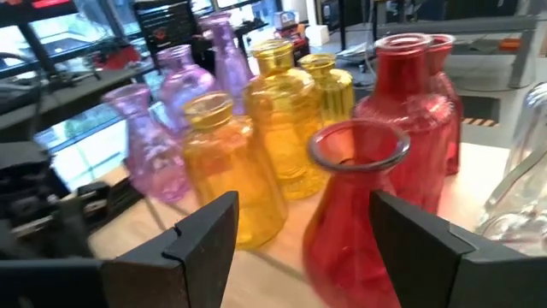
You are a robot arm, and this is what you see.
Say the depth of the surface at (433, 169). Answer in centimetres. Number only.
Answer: 16.2
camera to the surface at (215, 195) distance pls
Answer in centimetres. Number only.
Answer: 18.2
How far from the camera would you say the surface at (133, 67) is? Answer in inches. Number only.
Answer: 81.8
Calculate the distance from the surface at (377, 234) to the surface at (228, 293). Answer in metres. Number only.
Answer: 0.303
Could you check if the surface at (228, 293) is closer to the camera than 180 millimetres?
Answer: no
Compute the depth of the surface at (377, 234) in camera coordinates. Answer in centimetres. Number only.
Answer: 9.8
